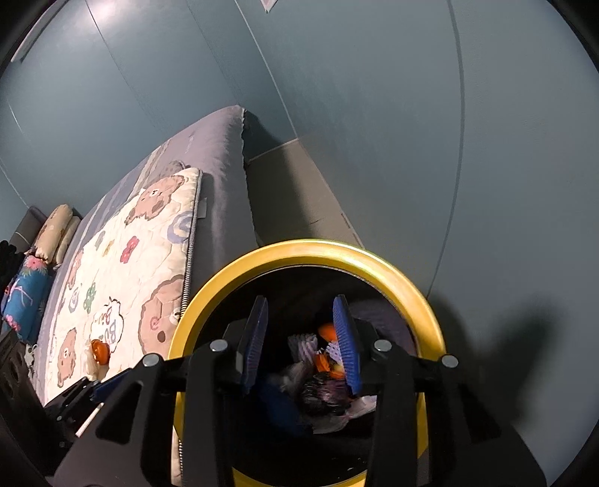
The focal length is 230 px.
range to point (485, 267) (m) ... 0.174
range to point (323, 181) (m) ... 1.185
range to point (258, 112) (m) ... 1.381
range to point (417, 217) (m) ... 0.302
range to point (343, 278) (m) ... 0.233
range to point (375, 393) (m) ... 0.065
